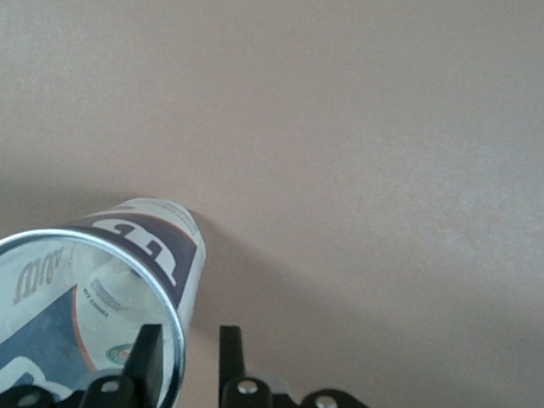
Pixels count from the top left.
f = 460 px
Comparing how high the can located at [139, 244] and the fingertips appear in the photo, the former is higher.
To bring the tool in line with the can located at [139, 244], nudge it left.
